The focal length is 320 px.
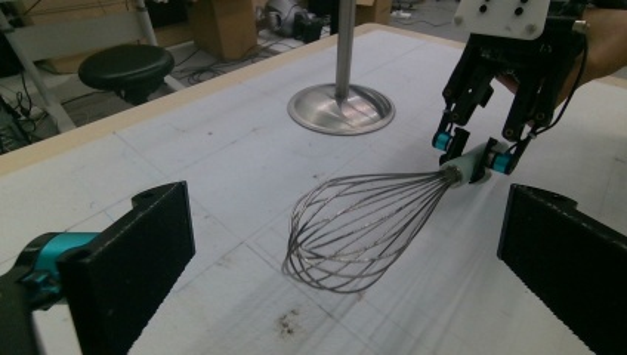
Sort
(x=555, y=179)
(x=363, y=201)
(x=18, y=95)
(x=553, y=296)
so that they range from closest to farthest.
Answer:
(x=553, y=296) < (x=363, y=201) < (x=555, y=179) < (x=18, y=95)

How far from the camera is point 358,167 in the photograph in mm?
351

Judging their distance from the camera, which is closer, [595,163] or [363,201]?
[363,201]

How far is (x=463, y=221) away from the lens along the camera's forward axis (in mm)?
294

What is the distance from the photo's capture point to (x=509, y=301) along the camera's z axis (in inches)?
9.23

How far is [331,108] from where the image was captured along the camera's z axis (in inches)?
17.37

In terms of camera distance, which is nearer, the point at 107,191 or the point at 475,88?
the point at 475,88

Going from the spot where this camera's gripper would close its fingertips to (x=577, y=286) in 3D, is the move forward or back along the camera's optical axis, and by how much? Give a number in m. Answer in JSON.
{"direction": "back", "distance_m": 0.047}

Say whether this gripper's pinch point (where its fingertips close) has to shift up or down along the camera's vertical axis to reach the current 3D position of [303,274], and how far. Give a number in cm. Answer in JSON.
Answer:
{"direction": "down", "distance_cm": 6.8}

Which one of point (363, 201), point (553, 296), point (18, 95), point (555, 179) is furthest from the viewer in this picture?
point (18, 95)

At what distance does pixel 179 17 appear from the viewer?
2.515m

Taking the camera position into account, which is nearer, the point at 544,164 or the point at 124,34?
the point at 544,164

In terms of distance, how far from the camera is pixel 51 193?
0.320m

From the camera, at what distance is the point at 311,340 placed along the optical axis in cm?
21.3

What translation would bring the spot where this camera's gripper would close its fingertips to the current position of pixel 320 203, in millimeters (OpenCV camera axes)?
(-3, 17, 197)

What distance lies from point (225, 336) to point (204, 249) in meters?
0.078

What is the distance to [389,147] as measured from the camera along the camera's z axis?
1.254ft

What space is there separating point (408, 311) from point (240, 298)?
0.122 m

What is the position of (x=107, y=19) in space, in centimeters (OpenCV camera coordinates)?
(-109.3, -83.4, 168.4)

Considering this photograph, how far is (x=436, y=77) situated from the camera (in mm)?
537

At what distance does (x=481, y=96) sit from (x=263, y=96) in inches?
11.95

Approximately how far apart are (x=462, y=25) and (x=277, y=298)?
0.233m

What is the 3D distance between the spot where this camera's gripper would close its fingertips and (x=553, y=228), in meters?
0.061

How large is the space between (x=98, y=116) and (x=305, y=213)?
6.001ft

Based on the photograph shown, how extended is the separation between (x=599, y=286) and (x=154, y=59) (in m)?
1.331

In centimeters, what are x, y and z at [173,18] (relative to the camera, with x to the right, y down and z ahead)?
(-109.3, -124.3, 248.9)

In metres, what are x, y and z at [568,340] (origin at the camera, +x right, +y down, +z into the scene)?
(0.171, 0.109, 0.213)
